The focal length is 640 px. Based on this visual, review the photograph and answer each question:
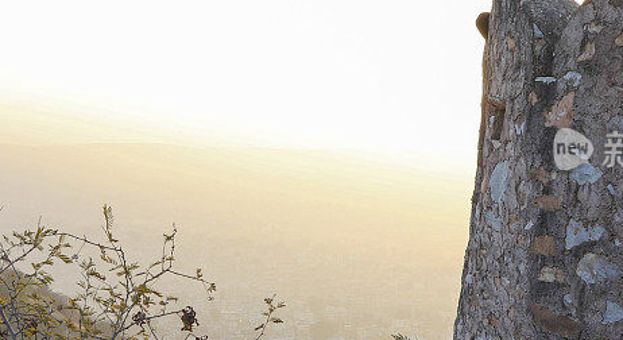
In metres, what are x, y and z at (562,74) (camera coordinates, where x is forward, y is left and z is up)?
(3.58, -1.41, 0.53)

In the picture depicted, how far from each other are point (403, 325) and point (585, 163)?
33.9 m

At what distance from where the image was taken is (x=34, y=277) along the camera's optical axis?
2.99m

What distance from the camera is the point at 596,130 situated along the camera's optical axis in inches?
133

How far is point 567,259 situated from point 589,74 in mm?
994

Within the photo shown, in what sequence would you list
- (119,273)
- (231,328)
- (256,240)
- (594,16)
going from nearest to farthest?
(119,273) → (594,16) → (231,328) → (256,240)

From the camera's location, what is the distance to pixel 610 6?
11.2 feet

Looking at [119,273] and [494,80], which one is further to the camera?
[494,80]

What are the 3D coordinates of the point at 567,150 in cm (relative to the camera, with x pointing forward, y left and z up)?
(349, -139, 11)

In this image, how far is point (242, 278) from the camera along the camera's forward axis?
39.6 m

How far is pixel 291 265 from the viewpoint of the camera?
45.8 meters

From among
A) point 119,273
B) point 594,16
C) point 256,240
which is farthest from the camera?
point 256,240

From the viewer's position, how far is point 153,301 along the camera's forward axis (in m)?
2.98

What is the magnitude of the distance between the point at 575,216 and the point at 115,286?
7.77ft

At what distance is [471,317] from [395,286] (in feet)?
131

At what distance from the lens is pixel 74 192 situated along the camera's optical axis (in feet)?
191

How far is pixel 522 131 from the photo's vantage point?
373 cm

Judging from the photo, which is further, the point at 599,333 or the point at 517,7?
the point at 517,7

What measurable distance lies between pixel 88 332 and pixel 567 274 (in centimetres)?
238

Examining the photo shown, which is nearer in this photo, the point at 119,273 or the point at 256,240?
the point at 119,273

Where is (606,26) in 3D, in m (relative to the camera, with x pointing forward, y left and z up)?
(3.41, -1.57, 0.77)

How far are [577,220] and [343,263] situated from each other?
4413 cm

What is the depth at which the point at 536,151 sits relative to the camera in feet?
11.9
